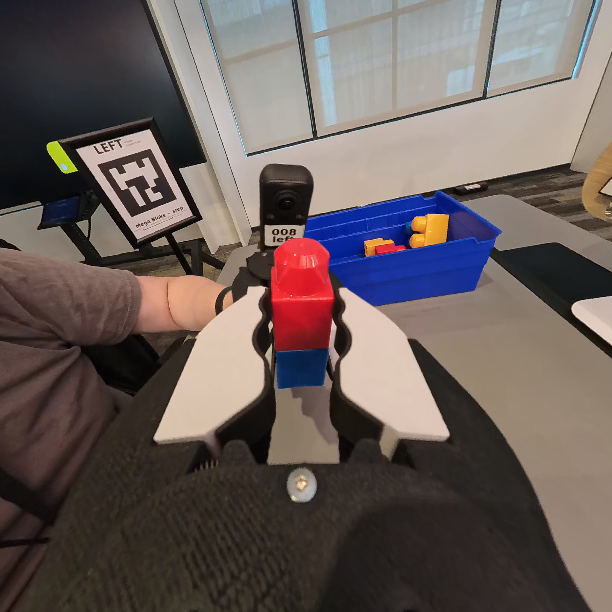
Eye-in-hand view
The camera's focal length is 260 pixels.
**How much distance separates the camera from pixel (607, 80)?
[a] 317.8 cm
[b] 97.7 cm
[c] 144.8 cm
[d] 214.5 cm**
[d]

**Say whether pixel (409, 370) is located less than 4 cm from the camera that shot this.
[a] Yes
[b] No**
[b]

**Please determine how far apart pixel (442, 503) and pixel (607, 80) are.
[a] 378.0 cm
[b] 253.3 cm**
[a]

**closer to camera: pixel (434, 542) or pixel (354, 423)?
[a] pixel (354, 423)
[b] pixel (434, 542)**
[b]

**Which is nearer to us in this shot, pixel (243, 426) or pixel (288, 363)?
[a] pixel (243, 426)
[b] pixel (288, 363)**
[a]

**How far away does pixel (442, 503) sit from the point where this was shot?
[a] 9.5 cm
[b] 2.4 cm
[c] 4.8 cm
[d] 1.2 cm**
[c]

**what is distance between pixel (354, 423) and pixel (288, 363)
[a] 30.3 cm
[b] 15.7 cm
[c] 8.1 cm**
[c]

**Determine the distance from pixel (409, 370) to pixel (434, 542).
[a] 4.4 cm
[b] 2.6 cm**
[a]

